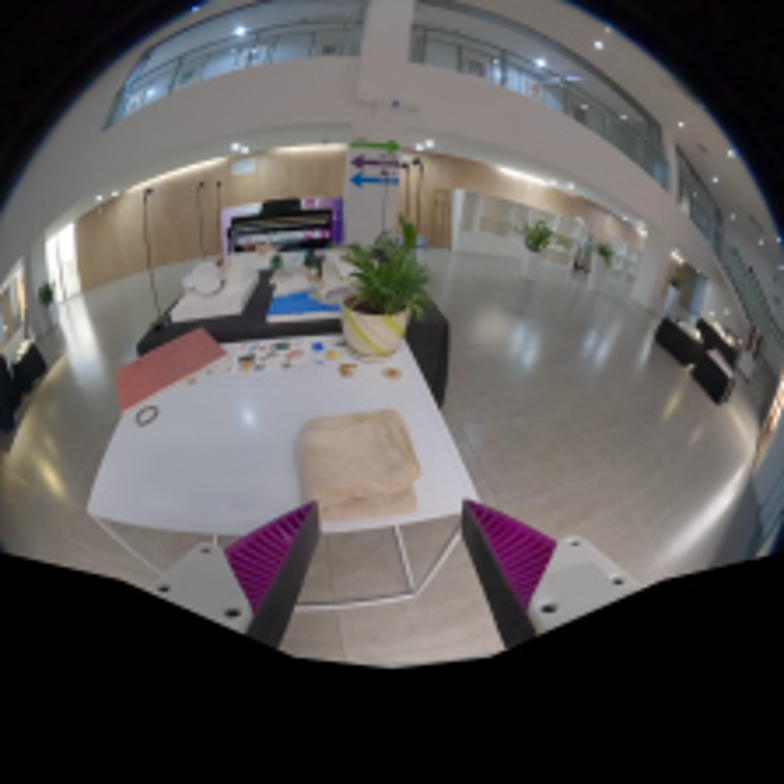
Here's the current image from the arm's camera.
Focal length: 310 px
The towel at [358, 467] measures one hundred eighty-nine millimetres across.
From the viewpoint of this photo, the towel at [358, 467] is four hundred ninety-one millimetres away.
